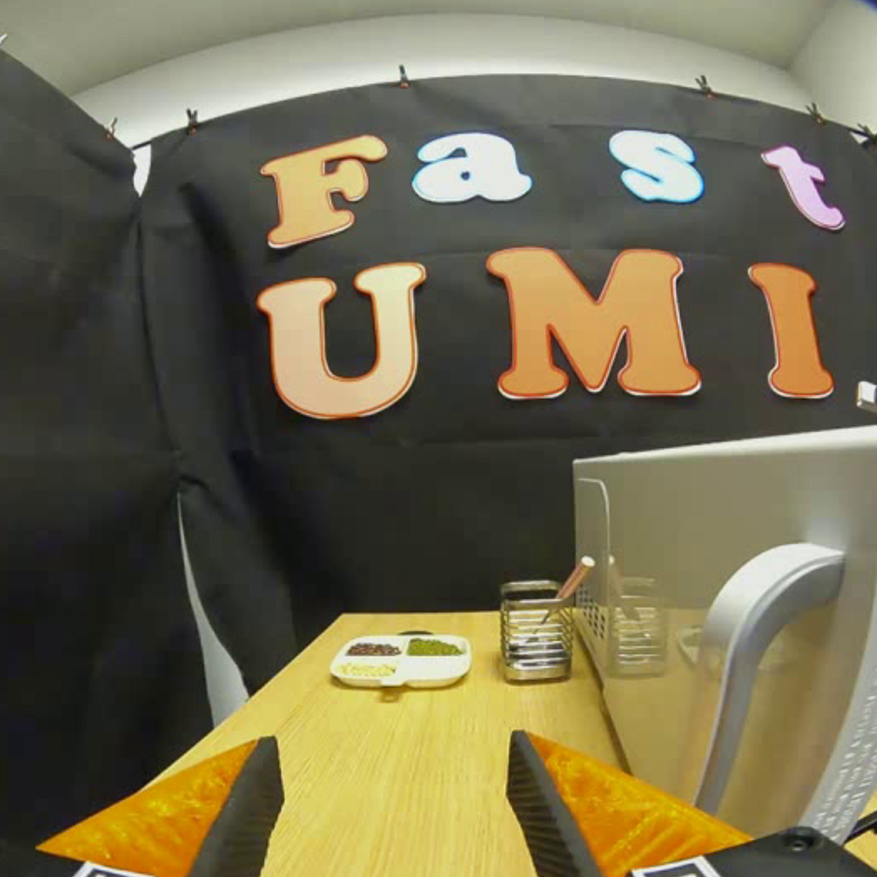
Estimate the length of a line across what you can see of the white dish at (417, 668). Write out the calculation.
Actual size ≈ 16.4 cm
Edge pixels: (332, 661), (469, 661)
Size in the image = 469 − 332 = 137 px
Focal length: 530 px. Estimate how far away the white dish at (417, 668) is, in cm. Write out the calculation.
Distance from the camera = focal length × actual size ÷ size in the image = 530 × 16.4 ÷ 137 = 63.4 cm
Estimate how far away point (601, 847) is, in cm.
7.9
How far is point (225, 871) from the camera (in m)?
0.080
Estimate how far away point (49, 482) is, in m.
0.690
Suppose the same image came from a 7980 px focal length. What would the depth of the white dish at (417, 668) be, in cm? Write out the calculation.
Distance from the camera = focal length × actual size ÷ size in the image = 7980 × 16.4 ÷ 137 = 955.3 cm
